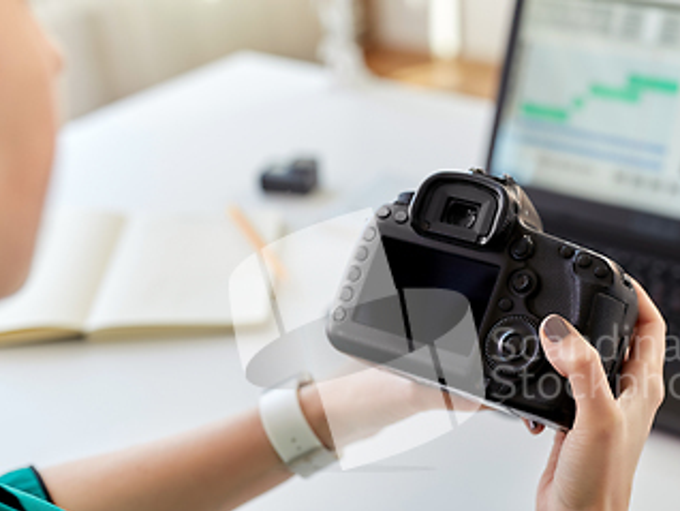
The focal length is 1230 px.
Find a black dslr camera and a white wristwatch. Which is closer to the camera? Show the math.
Black dslr camera: pixel (477, 296), depth ≈ 65.9 cm
White wristwatch: pixel (294, 432), depth ≈ 73.8 cm
Depths: 65.9 < 73.8
Closer to the camera: black dslr camera
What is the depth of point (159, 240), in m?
0.952
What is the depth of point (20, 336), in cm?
85.3
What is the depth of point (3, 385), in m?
0.820
